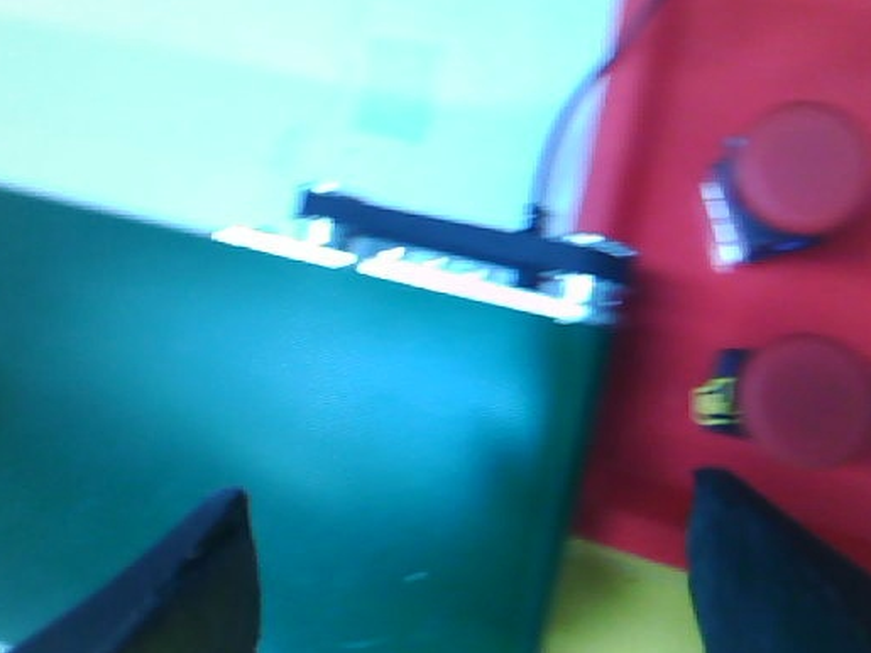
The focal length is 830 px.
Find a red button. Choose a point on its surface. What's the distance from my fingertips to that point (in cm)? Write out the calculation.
Where the fingertips would meet: at (484, 545), depth ≈ 11.7 cm
Red button: at (809, 391), depth ≈ 23.2 cm
Ahead = object depth - fingertip depth = 23.2 - 11.7 = 11.5 cm
Right of the fingertips ≈ 9.3 cm
Down from the fingertips ≈ -1.1 cm
Total distance = sqrt(ahead^2 + right^2 + down^2) = sqrt(11.5^2 + 9.3^2 + (-1.1)^2) = 14.8 cm
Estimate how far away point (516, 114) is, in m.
0.328
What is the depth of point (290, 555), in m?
0.258
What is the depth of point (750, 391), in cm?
23.6
